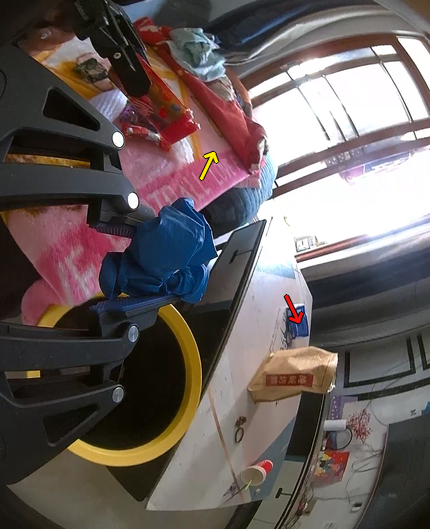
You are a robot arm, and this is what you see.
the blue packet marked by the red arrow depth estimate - 850 mm.
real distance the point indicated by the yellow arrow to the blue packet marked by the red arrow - 768 mm.
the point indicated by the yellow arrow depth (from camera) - 433 mm.
